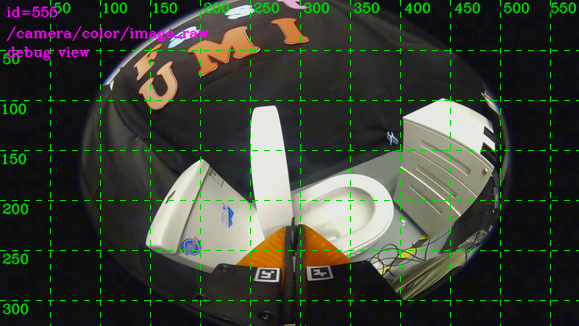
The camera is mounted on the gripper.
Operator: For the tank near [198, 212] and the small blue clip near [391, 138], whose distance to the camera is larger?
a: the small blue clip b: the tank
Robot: a: the small blue clip
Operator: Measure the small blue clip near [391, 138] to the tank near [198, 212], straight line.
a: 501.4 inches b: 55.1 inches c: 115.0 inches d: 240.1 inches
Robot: b: 55.1 inches
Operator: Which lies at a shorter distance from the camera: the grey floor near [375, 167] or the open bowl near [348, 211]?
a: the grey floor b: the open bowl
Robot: b: the open bowl
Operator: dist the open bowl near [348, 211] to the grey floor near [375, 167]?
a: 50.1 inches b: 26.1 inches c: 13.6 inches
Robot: b: 26.1 inches
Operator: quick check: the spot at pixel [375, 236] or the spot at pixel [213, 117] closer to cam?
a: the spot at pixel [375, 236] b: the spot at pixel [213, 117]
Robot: a: the spot at pixel [375, 236]
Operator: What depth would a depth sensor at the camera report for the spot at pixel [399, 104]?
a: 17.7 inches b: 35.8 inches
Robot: b: 35.8 inches
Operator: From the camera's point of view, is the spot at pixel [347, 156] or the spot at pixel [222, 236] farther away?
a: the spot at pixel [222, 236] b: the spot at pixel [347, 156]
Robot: b: the spot at pixel [347, 156]
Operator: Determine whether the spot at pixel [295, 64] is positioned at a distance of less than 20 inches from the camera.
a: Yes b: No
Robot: b: No
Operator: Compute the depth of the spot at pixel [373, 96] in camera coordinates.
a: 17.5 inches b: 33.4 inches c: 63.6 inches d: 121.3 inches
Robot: b: 33.4 inches
